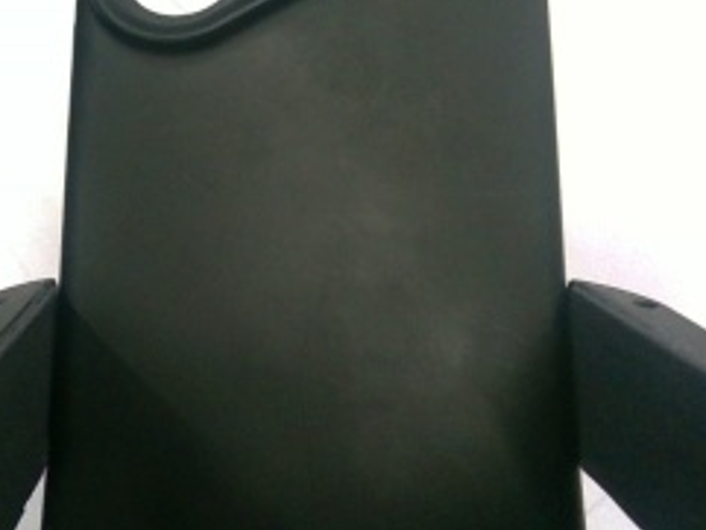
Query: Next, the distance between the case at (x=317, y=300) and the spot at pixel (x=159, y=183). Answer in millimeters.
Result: 27 millimeters
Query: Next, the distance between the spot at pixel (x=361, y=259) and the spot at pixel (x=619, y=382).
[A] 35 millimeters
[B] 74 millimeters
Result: [A]
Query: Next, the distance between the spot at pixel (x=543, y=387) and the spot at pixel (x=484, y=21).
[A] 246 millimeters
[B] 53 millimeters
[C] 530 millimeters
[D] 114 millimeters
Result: [B]
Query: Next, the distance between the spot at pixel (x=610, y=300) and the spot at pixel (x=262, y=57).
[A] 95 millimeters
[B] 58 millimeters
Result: [B]
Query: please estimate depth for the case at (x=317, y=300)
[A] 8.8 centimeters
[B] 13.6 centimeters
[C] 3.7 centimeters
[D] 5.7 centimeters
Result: [A]
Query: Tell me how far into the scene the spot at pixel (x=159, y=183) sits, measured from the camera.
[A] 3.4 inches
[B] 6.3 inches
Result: [A]
